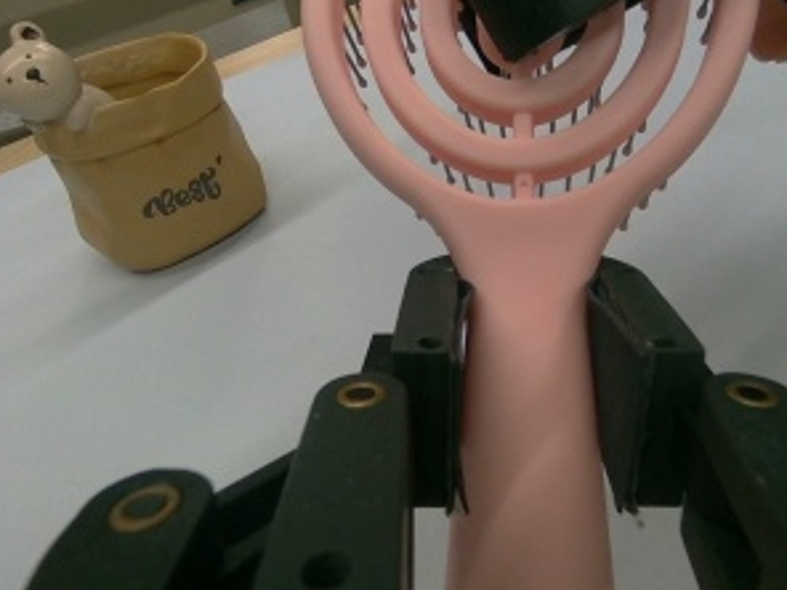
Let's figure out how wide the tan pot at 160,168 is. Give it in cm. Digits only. 7.0
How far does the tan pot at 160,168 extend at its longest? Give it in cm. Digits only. 10.1
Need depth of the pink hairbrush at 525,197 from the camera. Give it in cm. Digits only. 8.3
